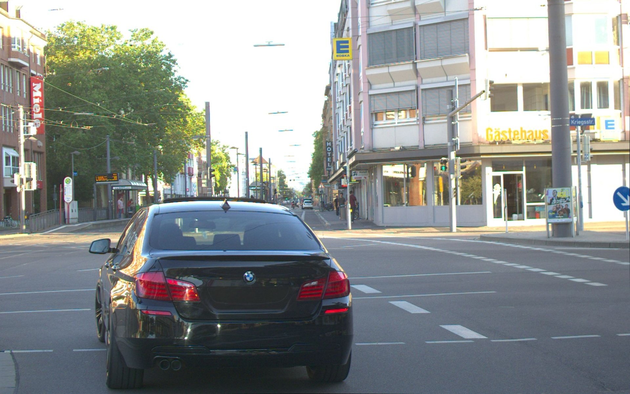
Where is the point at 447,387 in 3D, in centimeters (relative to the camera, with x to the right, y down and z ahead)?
(105, 151, 877)

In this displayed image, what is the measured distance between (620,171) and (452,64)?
931cm

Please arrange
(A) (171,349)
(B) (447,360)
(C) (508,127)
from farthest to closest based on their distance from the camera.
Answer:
(C) (508,127)
(B) (447,360)
(A) (171,349)

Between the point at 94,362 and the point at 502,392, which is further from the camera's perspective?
the point at 94,362

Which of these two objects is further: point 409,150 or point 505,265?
point 409,150

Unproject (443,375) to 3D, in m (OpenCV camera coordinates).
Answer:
(1.08, 1.51, 9.33)

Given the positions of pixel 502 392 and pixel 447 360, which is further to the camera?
pixel 447 360

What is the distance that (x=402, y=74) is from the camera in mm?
55130

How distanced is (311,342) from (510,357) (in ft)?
10.9

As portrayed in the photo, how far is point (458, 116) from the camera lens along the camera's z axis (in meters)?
49.2

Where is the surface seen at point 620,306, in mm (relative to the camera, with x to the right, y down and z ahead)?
(4063, 1492, 14834)

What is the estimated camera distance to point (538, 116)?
172ft

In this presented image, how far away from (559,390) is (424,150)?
45.4 meters

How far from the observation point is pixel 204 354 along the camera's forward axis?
7.54m

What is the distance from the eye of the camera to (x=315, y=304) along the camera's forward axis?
7.77 metres

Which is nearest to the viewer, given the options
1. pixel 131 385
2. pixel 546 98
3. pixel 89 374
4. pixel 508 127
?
pixel 131 385

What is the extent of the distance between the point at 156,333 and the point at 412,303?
8.28 meters

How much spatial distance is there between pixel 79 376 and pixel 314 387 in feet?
7.94

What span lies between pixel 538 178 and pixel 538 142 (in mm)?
7785

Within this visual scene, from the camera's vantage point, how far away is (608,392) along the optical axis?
8694mm

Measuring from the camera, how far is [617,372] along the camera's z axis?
958cm

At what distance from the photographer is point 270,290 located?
25.1 ft

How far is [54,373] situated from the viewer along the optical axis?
9.51 metres
